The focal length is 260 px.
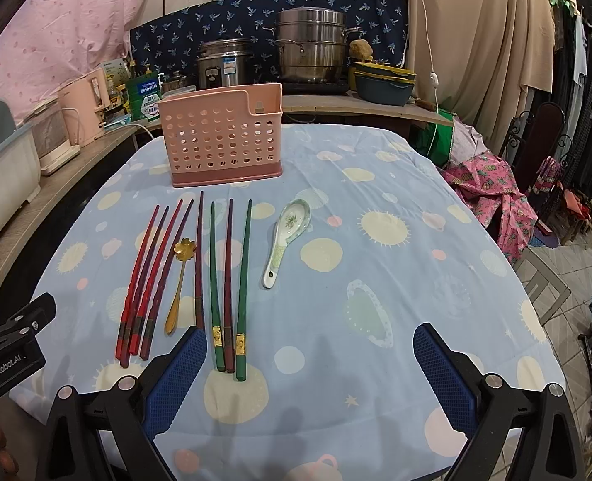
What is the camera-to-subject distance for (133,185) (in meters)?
0.399

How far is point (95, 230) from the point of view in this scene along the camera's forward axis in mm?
315

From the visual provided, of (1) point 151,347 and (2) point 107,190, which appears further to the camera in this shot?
(2) point 107,190

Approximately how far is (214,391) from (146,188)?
0.363 m

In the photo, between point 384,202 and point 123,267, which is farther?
point 384,202

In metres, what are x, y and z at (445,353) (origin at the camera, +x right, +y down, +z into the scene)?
(0.056, 0.042, 0.078)

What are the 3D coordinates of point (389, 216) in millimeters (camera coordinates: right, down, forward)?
(124, -33, 325)

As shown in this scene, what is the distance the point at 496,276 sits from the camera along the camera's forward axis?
0.246 meters

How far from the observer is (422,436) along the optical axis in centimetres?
13.2

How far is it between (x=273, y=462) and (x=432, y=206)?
37.4 centimetres

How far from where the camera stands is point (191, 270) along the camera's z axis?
0.260 metres

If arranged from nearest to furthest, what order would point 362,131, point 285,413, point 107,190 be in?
point 285,413 < point 107,190 < point 362,131

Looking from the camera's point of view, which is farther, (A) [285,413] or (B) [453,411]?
(A) [285,413]

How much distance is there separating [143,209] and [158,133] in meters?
0.544

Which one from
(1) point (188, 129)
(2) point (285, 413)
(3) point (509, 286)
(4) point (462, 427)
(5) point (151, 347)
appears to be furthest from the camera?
(1) point (188, 129)

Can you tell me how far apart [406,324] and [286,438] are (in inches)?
5.66

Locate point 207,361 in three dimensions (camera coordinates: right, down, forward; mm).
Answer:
(-74, 98, 186)

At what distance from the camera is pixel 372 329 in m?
0.209

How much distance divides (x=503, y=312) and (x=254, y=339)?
0.266 m

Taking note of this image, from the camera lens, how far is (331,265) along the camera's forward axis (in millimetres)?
264

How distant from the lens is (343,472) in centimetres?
11.9

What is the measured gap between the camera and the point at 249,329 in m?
0.211

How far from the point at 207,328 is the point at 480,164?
1.045 m
